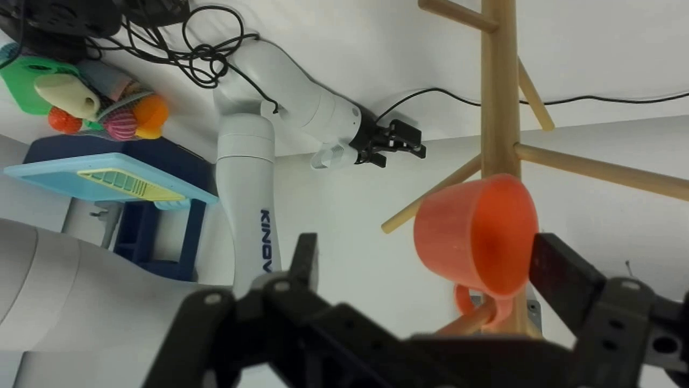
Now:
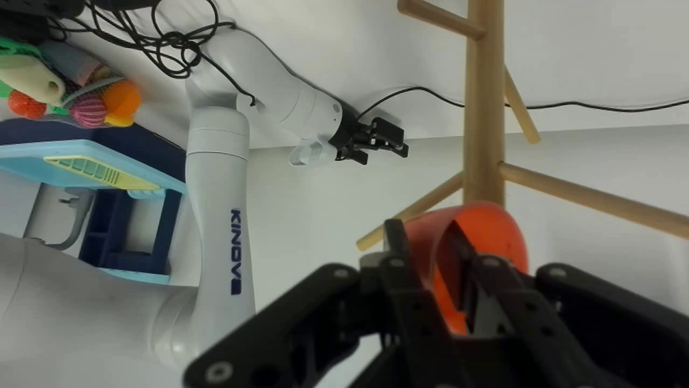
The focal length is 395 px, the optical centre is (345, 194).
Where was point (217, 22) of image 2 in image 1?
[243, 34]
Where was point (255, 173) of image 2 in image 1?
[276, 180]
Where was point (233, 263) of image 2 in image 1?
[265, 260]
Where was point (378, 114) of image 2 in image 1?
[396, 116]
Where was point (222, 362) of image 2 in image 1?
on the gripper
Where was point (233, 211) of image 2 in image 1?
[263, 211]
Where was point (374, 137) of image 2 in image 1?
[393, 138]
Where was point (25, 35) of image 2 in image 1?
[65, 55]
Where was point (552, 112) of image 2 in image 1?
[568, 106]
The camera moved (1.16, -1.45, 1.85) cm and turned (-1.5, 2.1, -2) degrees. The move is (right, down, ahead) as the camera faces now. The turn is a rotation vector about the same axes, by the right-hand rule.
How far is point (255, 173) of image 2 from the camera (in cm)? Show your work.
In image 1: (276, 180)
Lens distortion: small
Corrected for the turn = (276, 180) rotated by (1.5, -2.1, 2) degrees = (262, 167)
Disparity in x = 262 − 255 = 7 px, too small to triangulate
Depth by eye ≈ 89.0 cm
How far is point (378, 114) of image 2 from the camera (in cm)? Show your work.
In image 1: (396, 116)
Lens distortion: small
Corrected for the turn = (396, 116) rotated by (1.5, -2.1, 2) degrees = (384, 107)
Disparity in y = 107 − 114 = -7 px, too small to triangulate
Depth by eye ≈ 65.5 cm
